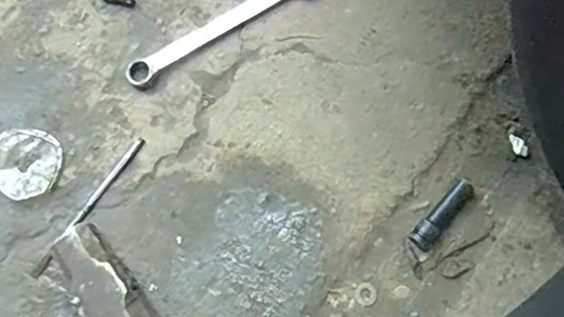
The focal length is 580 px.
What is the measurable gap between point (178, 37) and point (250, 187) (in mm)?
177

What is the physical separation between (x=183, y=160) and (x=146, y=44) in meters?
0.14

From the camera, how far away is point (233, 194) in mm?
575

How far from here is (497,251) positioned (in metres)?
0.54

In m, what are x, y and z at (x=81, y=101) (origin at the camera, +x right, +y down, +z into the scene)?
(-0.208, -0.060, 0.604)

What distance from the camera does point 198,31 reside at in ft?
1.99

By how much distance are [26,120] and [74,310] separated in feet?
0.67

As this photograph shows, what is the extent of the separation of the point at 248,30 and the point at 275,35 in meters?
0.03

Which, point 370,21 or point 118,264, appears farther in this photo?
point 370,21

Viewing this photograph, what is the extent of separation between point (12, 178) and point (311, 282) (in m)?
0.31

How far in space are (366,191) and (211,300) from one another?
0.583 feet

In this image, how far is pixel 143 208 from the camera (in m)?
0.58

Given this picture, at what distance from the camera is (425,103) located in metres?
0.57

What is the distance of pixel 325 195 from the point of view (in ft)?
1.86

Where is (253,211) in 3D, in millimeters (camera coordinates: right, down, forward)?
(-27, 50, 569)

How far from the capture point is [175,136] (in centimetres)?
59.1

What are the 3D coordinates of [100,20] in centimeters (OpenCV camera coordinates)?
(-19.6, -15.0, 62.2)

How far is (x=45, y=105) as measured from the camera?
60.1cm

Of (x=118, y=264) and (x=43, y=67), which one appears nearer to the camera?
(x=118, y=264)

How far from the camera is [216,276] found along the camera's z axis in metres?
0.56
